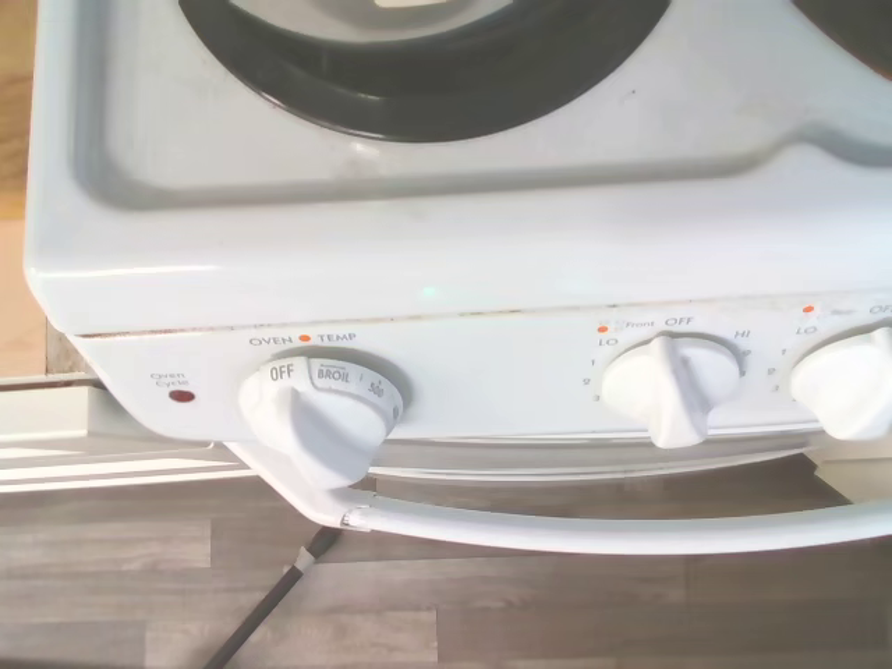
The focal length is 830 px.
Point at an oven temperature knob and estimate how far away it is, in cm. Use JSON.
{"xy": [317, 413], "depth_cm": 29.7}
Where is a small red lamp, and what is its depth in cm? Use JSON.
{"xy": [181, 396], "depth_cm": 32.5}
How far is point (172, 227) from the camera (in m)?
0.269
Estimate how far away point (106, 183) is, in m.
0.276
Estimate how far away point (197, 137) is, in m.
0.282
